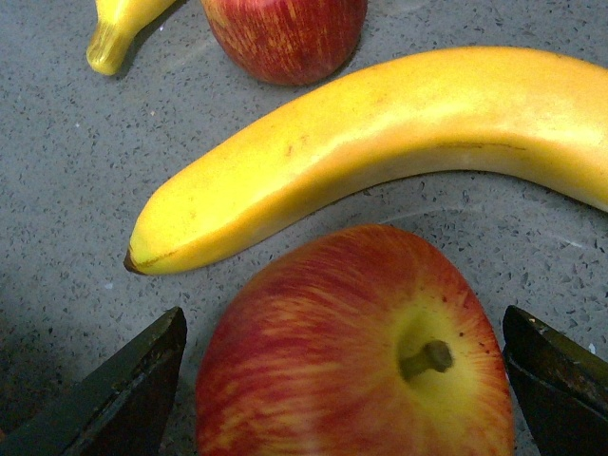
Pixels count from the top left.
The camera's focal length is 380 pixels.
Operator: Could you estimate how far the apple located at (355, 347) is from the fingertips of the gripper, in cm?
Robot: Straight-line range from the fingertips to the apple located at (355, 347): 3.1 centimeters.
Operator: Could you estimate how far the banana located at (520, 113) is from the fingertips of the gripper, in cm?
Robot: Straight-line range from the fingertips to the banana located at (520, 113): 8.0 centimeters.
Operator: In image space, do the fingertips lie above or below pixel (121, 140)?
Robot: In the image, the fingertips are below pixel (121, 140).
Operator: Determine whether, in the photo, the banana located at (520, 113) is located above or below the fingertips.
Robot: The banana located at (520, 113) appears above the fingertips in the photo.
